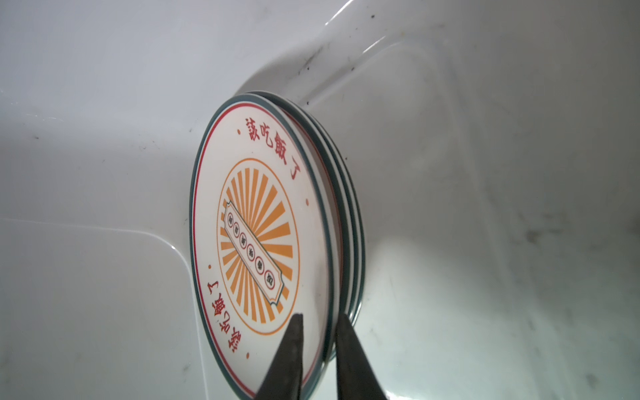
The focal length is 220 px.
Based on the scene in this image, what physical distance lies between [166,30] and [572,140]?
0.19m

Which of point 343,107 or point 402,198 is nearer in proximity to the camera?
point 402,198

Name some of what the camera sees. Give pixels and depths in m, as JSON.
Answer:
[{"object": "orange sunburst plate", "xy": [256, 242], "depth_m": 0.151}]

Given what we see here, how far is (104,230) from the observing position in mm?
180

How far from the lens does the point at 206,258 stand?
0.617ft

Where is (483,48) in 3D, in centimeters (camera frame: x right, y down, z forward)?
(6.5, -5.5, 8.9)

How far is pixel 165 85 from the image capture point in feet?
0.53

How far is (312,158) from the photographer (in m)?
0.10

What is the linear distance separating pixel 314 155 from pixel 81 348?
0.21m

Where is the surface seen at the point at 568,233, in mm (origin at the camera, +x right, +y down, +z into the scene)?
(86, 12, 77)

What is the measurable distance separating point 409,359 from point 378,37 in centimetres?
15.7

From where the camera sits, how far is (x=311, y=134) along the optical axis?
0.11m

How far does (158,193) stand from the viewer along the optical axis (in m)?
0.21

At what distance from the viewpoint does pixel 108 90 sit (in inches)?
6.03

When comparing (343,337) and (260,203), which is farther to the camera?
(260,203)

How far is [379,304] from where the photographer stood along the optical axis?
0.12 meters

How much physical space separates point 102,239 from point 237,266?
0.11 m

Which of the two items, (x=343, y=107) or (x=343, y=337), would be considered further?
(x=343, y=107)
